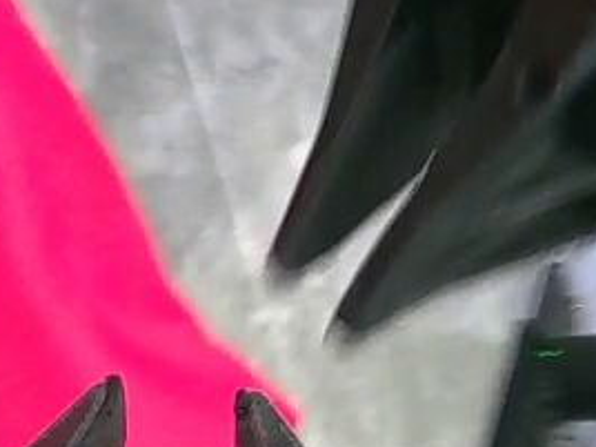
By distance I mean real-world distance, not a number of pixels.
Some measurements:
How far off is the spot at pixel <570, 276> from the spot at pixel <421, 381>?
It comes to 10.4 in.
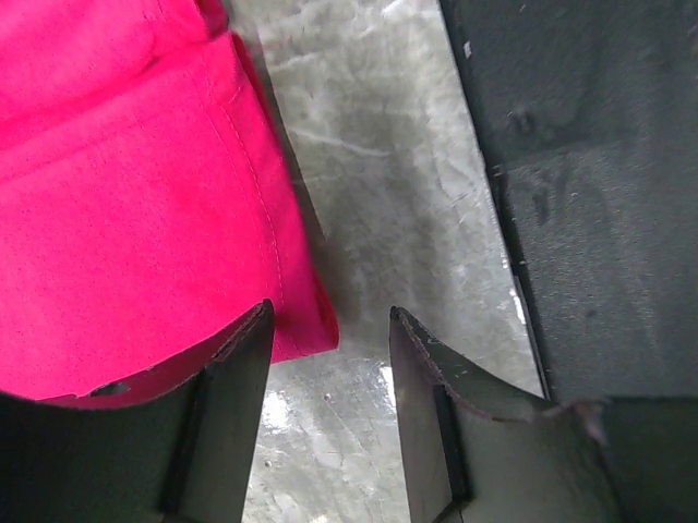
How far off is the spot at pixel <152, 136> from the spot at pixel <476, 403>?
It comes to 5.8 in.
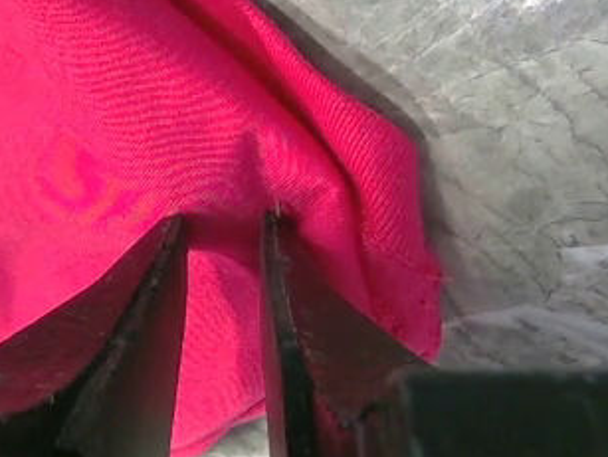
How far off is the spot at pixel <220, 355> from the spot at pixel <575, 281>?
It comes to 2.8 in.
